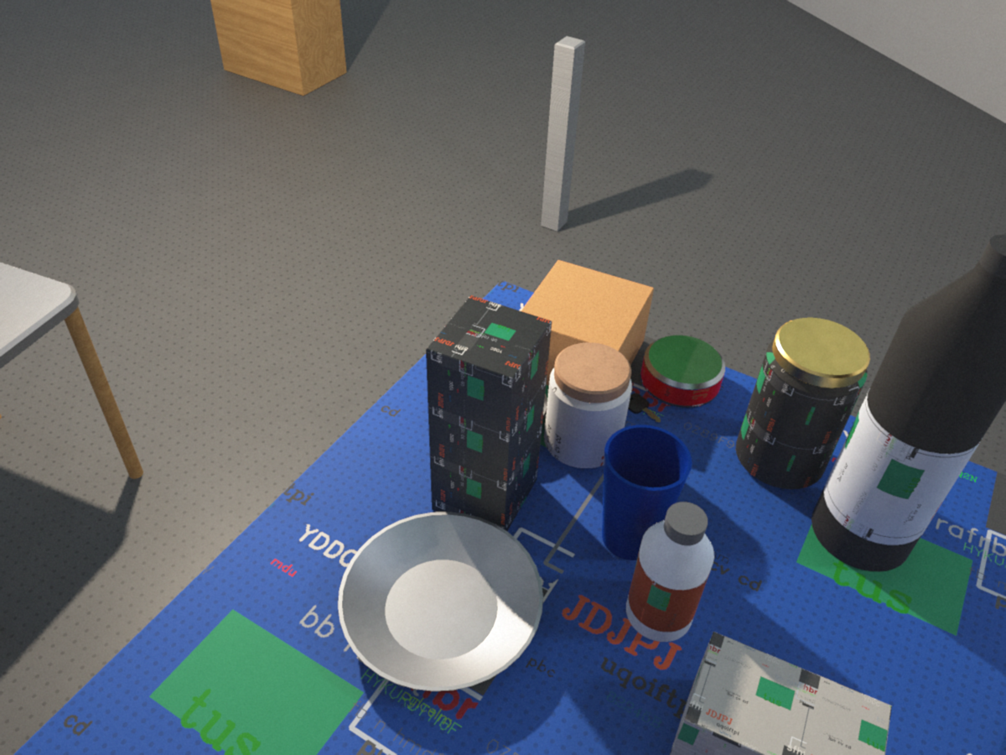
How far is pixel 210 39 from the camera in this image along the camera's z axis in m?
3.346

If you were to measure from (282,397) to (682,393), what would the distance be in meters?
1.239

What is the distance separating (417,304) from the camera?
2.151 m

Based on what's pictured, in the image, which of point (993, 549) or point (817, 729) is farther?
point (993, 549)

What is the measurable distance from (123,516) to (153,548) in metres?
0.109

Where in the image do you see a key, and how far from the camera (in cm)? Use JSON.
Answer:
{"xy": [641, 406], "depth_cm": 87.1}

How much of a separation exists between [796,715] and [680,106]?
9.195 feet

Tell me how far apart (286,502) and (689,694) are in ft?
1.267

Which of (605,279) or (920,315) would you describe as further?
(605,279)

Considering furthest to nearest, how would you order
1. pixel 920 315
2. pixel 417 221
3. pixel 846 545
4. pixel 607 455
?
pixel 417 221 > pixel 846 545 > pixel 607 455 > pixel 920 315

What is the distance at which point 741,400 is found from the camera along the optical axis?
887mm

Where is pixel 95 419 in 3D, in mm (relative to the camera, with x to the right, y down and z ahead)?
(-886, 90, 1821)

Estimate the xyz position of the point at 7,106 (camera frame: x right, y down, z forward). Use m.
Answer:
(-1.700, -0.931, 2.872)

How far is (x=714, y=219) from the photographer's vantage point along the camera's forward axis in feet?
8.200

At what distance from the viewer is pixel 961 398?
0.590 m

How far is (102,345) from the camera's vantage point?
78.61 inches

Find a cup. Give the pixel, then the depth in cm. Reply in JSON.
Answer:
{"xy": [644, 467], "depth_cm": 72.9}

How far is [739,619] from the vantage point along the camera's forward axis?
0.695 meters

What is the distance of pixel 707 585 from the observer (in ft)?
2.356
